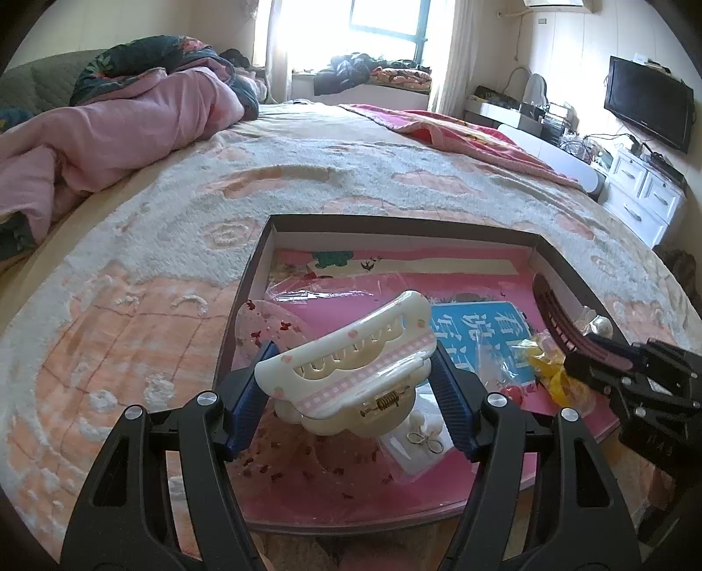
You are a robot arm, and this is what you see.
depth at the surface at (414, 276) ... 9.3 inches
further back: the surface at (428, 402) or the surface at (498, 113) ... The surface at (498, 113)
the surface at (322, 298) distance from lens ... 8.0 inches
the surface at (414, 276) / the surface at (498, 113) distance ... 101.2 inches
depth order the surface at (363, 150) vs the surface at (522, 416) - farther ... The surface at (363, 150)
